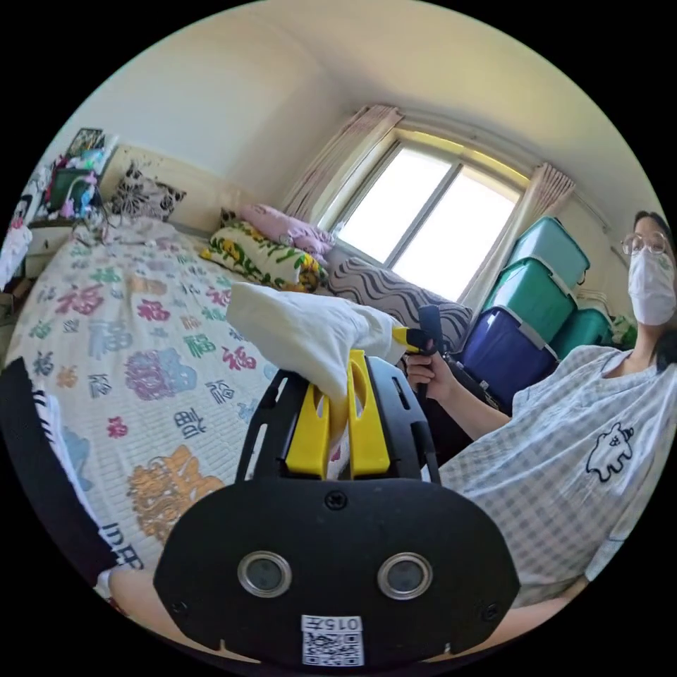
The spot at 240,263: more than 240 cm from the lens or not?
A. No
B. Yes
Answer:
A.
